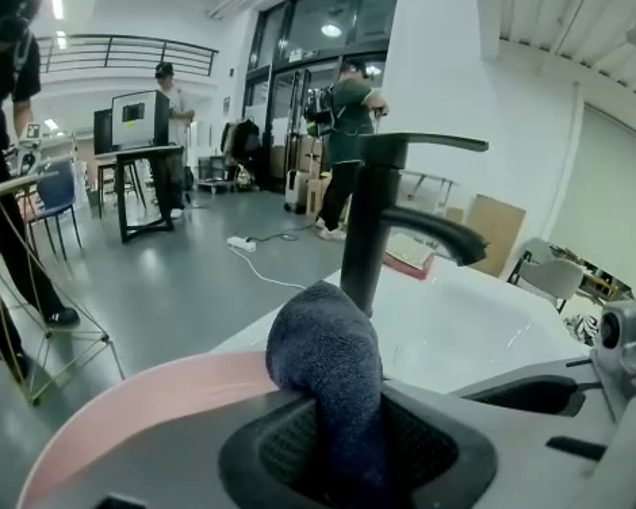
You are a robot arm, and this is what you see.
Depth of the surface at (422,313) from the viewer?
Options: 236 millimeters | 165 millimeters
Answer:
236 millimeters
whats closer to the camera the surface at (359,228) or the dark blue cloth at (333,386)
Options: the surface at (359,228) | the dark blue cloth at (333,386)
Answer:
the dark blue cloth at (333,386)
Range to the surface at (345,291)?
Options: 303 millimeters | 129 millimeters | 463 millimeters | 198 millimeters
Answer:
198 millimeters
